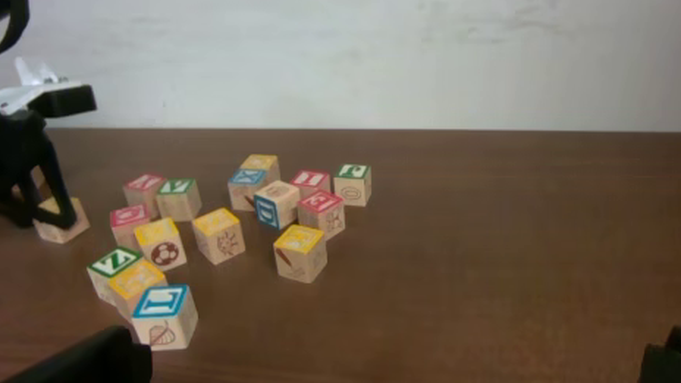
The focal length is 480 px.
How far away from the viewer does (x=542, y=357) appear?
295 mm

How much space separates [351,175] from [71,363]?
1.272ft

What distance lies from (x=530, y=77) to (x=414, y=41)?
148 millimetres

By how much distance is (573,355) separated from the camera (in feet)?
0.965

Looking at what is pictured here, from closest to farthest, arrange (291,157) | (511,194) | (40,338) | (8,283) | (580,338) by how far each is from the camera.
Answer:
(580,338), (40,338), (8,283), (511,194), (291,157)

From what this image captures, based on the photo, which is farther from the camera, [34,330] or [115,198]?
[115,198]

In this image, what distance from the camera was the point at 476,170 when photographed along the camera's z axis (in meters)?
0.513

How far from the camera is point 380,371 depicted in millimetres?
297

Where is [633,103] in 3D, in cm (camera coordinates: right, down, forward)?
(36.2, -10.9, 56.1)

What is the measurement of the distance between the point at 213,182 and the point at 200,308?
7.80 inches

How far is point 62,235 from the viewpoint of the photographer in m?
0.443

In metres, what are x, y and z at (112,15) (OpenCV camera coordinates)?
(-0.286, -0.222, 0.610)

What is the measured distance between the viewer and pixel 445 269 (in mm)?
377

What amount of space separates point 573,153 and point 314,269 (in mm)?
349

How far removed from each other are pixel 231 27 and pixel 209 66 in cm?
6.3

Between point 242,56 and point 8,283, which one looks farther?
point 242,56

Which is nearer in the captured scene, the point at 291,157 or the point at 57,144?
the point at 291,157

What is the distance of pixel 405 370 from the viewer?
29.6 cm

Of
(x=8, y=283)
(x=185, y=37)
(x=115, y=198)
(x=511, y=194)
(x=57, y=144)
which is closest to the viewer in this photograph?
(x=8, y=283)

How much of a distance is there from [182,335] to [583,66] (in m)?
0.516

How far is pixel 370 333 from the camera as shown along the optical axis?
325mm

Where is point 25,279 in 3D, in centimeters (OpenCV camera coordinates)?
(-25.7, 7.2, 40.6)

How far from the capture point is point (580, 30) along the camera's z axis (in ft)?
1.731
